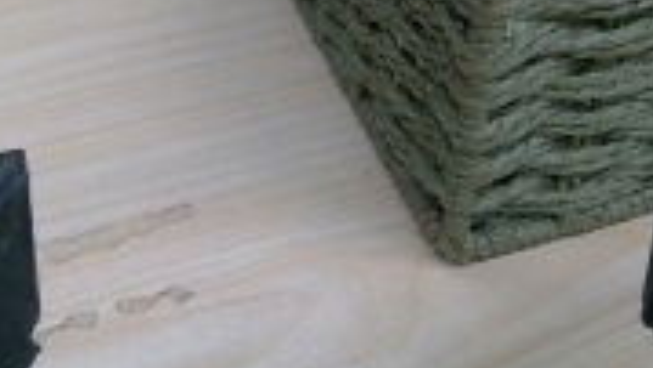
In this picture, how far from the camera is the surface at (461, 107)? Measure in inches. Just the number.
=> 6.9
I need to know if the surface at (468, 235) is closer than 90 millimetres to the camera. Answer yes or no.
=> No
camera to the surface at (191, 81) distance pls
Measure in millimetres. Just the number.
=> 261
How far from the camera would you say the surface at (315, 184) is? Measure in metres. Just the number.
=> 0.229
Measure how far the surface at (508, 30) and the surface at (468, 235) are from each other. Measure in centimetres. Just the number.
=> 5.9
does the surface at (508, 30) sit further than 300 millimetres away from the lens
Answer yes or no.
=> No
